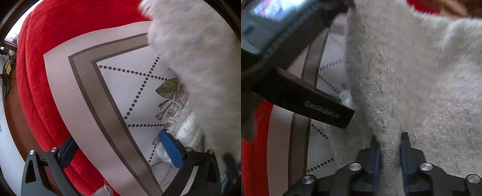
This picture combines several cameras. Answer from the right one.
- Camera-to-spot at pixel (370,159) range?
- Roughly 87 millimetres from the viewpoint.
- Distance from camera to the fuzzy white garment at (466,82): does it exceed 100 millimetres? (Y/N)
- Y
- Given 70 millimetres, is the spot at pixel (319,125) nearer the camera than that? (Y/N)
- N
